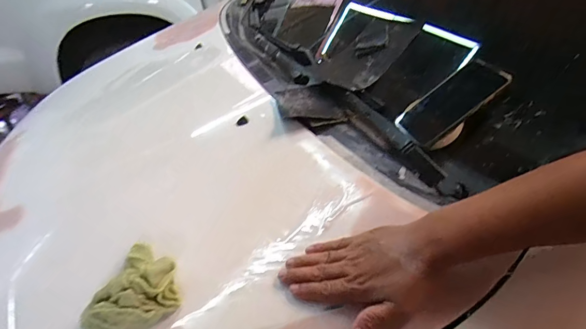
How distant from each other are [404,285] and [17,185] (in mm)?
788

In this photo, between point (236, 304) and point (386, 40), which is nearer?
point (236, 304)

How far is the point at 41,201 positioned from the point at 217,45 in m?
0.65

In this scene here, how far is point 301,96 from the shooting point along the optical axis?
0.76 m

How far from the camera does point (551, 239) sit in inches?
14.68

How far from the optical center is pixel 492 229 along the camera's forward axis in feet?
1.23

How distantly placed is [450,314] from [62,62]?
2619mm

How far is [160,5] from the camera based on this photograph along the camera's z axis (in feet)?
8.19

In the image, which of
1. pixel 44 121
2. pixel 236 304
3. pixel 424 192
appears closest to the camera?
pixel 236 304

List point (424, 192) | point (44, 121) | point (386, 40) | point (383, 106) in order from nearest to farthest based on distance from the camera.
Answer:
point (424, 192) < point (383, 106) < point (386, 40) < point (44, 121)

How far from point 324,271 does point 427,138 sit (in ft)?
0.92

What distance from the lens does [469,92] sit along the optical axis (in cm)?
57.8

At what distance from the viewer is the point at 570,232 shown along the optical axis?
36.6 cm

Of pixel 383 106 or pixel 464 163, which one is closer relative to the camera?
pixel 464 163

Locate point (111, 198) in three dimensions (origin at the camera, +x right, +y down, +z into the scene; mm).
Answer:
(-328, 62, 676)

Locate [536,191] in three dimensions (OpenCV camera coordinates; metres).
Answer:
(0.235, 0.026, 0.362)

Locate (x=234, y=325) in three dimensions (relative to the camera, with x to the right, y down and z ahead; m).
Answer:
(-0.069, 0.191, 0.444)

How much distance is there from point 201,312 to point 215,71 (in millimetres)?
644

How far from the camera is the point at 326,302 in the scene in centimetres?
42.1

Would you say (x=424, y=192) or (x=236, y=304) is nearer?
(x=236, y=304)

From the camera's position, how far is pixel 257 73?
0.91 m

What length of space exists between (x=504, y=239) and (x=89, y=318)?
474 mm

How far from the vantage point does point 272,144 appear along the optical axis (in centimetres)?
66.9
